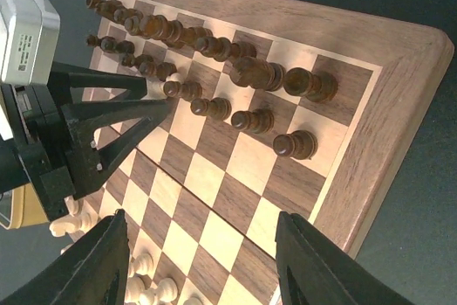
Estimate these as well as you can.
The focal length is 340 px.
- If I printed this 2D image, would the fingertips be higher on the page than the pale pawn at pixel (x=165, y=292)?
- yes
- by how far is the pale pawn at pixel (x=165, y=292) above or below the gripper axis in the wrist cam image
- 15.5 cm down
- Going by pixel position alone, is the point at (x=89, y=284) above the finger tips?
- no
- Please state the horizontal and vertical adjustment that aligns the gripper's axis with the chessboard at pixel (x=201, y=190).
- 0.2 cm right, then 8.2 cm down
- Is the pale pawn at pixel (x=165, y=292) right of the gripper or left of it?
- left
